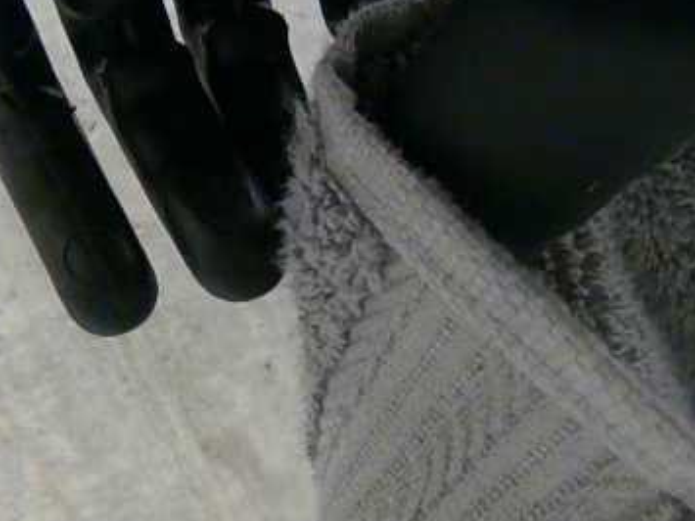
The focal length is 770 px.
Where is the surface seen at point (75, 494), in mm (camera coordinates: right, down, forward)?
(-227, 195, 623)

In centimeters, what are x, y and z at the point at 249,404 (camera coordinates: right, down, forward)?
(-9.0, 13.2, 69.5)

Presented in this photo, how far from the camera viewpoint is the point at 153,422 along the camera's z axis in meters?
0.658

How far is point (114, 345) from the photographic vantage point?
0.654 metres

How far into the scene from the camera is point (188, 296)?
0.686m

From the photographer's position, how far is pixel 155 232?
2.241 feet

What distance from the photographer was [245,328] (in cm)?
70.4

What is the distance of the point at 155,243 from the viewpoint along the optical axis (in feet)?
2.235

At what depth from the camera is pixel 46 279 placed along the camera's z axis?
0.638 metres

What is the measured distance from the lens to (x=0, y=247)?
0.628 meters

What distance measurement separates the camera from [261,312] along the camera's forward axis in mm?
712

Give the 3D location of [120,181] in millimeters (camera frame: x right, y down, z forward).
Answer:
(-201, -70, 679)
